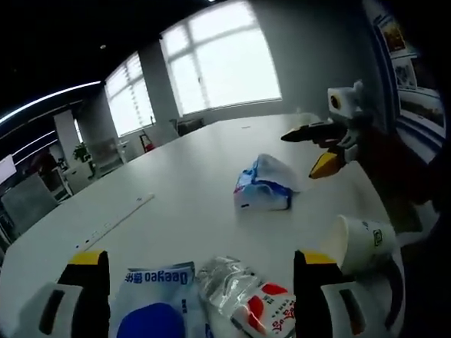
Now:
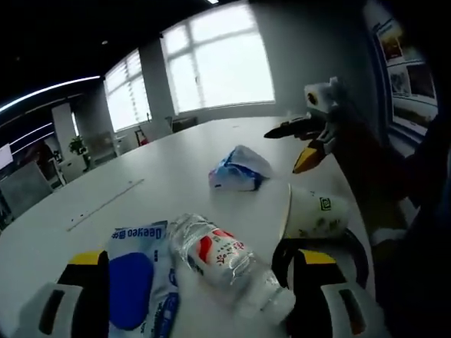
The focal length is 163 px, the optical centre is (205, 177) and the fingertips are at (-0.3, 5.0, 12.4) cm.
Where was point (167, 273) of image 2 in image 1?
[202, 329]
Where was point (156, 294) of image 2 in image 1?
out of view
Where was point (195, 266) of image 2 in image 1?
[242, 330]
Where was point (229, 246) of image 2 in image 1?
[285, 308]
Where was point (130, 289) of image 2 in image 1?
out of view
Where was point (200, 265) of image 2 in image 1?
[250, 332]
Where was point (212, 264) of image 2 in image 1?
[267, 333]
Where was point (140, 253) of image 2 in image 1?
[165, 304]
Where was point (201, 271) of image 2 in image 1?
[251, 337]
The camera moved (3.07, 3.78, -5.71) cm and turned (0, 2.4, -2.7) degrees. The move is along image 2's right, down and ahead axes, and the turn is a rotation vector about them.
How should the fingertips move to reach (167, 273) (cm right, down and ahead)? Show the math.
Same point in image 1: (202, 329)
Lens distortion: too large to triangulate
Estimated depth ≈ 16.9 cm
Right of the camera ≈ -4.7 cm
Down from the camera ≈ 11.5 cm
Offset = (right, down, depth) - fingertips = (-4.7, 11.5, 16.9) - (-0.3, 5.0, 12.4) = (-4.4, 6.5, 4.5) cm
Is that point where the fingertips would close? no
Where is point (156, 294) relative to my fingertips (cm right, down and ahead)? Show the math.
Same point in image 1: out of view, so can't triangulate
Estimated depth ≈ 14.3 cm
Right of the camera ≈ -5.6 cm
Down from the camera ≈ 13.2 cm
Offset = (right, down, depth) - fingertips = (-5.6, 13.2, 14.3) - (-0.3, 5.0, 12.4) = (-5.3, 8.2, 1.9) cm
Is that point where the fingertips would close? no
